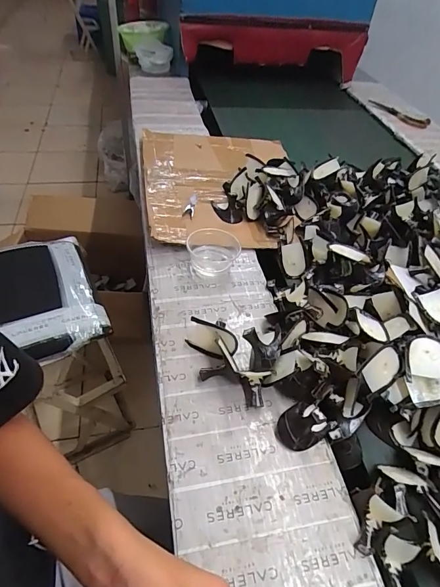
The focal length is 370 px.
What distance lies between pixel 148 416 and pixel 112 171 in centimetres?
152.9

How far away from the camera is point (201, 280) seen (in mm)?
624

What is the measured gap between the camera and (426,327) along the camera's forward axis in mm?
521

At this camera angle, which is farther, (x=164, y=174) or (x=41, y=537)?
(x=164, y=174)

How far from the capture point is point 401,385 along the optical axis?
0.478 metres

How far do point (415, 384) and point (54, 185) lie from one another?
234.6cm

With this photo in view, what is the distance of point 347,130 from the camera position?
1.236 metres

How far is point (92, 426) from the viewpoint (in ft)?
3.778

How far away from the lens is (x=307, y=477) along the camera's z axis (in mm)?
424

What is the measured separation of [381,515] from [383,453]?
9.4 cm

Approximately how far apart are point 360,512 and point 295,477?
74 millimetres

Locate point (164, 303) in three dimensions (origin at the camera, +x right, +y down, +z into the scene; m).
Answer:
(-0.087, 0.015, 0.587)

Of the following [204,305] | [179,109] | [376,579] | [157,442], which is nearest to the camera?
[376,579]

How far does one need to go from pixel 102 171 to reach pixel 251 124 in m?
1.277

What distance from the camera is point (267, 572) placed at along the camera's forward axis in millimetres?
360

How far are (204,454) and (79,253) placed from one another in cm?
71.5

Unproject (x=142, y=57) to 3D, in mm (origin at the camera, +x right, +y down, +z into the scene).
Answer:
(-276, -836, 1322)

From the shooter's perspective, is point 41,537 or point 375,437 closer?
point 41,537

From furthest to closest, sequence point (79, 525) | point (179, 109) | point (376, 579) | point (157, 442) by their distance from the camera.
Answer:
point (157, 442) > point (179, 109) > point (376, 579) > point (79, 525)

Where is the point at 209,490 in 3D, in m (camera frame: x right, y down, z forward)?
(-0.011, 0.215, 0.407)

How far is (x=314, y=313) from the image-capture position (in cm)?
52.4

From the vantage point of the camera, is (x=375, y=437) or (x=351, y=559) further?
(x=375, y=437)

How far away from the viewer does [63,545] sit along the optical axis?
1.020 ft
